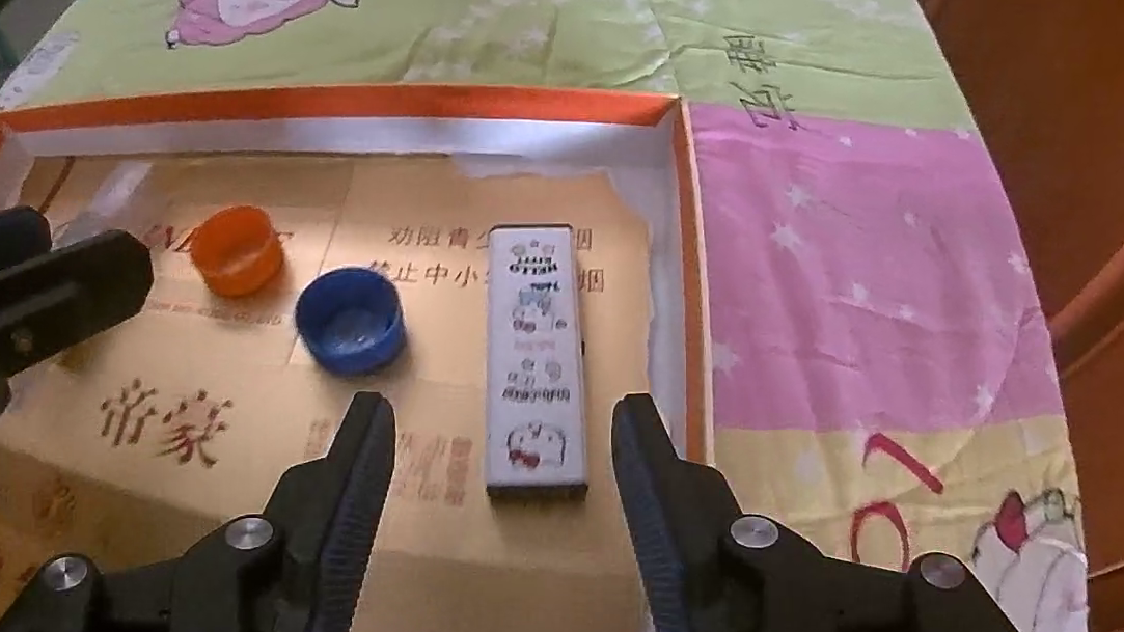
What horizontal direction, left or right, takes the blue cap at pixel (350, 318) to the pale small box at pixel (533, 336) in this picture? right
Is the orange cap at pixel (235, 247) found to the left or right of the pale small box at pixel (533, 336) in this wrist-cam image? left
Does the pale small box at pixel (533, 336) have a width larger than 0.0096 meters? yep
